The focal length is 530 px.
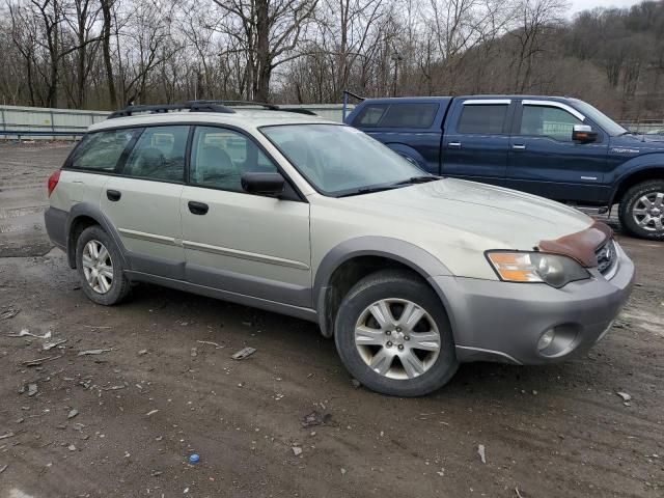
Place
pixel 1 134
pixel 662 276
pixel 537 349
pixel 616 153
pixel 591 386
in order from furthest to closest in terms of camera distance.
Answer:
pixel 1 134
pixel 616 153
pixel 662 276
pixel 591 386
pixel 537 349

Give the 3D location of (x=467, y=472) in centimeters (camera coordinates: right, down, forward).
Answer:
(64, 105, 251)

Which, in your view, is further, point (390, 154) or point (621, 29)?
point (621, 29)

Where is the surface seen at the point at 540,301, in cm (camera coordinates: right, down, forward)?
(104, 26, 267)

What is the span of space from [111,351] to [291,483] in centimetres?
199

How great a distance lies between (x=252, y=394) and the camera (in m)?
3.21

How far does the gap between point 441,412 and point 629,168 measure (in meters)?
5.63

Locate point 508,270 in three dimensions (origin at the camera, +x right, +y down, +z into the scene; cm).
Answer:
(90, 11, 273)

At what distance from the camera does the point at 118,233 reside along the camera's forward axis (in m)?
4.42

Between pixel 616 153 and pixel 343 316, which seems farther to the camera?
pixel 616 153

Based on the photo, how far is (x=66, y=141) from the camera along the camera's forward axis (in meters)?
31.2

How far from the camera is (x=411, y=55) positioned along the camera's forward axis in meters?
34.8

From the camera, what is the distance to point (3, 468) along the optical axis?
256 centimetres

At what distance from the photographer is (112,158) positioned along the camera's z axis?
4.61 meters

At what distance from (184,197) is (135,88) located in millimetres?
51275

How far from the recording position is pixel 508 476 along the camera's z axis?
8.12ft

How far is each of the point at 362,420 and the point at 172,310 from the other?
2.34m

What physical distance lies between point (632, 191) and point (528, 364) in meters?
5.56

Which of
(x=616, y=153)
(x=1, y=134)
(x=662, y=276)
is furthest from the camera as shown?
(x=1, y=134)

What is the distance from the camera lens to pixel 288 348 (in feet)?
12.7

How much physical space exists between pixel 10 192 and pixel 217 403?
10771mm

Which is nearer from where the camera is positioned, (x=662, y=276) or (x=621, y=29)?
(x=662, y=276)

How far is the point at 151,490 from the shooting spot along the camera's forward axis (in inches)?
94.3
